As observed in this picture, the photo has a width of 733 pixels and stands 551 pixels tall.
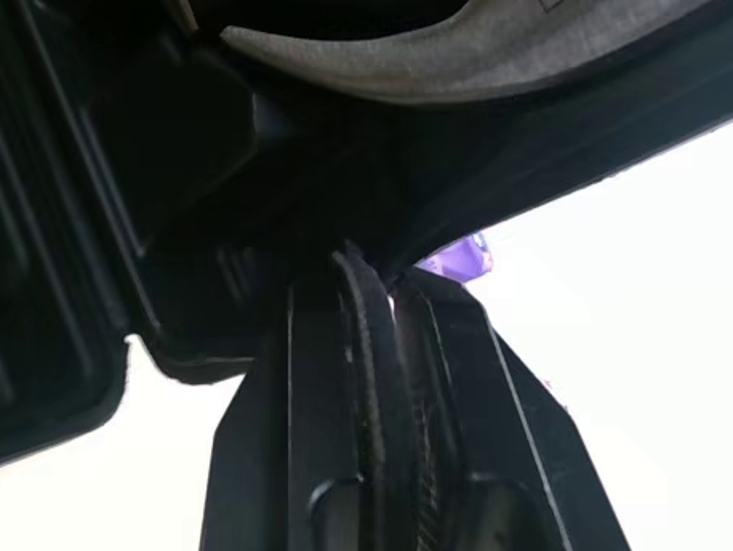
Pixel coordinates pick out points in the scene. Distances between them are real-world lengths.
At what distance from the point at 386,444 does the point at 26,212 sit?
0.325 feet

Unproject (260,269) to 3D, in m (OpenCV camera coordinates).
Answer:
(-0.020, -0.001, 0.118)

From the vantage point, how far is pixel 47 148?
0.414 ft

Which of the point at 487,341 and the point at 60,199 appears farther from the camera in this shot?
the point at 60,199

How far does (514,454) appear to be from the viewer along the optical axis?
6.1 centimetres

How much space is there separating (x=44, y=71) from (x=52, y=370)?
0.203 feet

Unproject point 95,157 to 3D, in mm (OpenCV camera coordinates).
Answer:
(-55, -24, 125)

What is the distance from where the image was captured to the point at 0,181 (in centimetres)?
12.3

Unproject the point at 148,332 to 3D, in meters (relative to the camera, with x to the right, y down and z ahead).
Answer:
(-0.044, 0.011, 0.124)

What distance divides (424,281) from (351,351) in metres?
0.01

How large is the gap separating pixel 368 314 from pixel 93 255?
78 millimetres

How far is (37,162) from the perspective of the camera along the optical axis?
126 mm

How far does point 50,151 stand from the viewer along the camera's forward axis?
0.414ft

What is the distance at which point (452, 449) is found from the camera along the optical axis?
0.06m

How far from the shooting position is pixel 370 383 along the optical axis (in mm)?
65

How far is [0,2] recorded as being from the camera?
0.425ft

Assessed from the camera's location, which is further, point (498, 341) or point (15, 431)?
point (15, 431)

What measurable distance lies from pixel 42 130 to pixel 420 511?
4.38 inches

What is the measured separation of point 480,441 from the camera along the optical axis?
0.201 ft

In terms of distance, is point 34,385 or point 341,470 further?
point 34,385

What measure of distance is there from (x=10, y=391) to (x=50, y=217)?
36 millimetres
